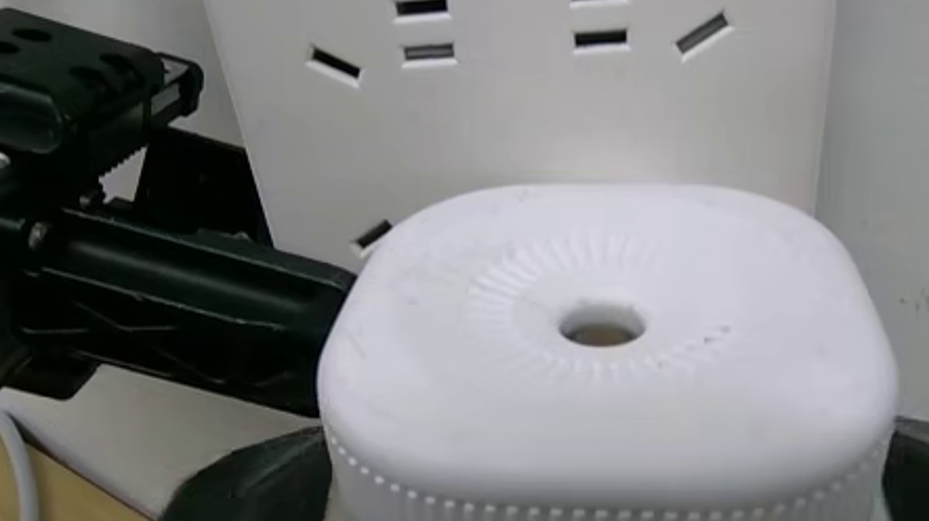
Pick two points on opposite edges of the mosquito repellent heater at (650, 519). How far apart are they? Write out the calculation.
Actual span ≈ 5.2 cm
Endpoints: (347, 519), (871, 519)
Span in pixels = 871 − 347 = 524 px
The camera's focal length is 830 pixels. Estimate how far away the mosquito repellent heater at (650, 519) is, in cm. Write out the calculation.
Depth = focal length × actual span / span in pixels = 830 × 5.2 / 524 = 8.2 cm
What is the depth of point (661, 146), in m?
0.12
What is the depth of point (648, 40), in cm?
10.7
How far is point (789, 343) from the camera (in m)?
0.08
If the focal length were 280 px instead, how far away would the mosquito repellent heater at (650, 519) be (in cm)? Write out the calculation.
Depth = focal length × actual span / span in pixels = 280 × 5.2 / 524 = 2.8 cm
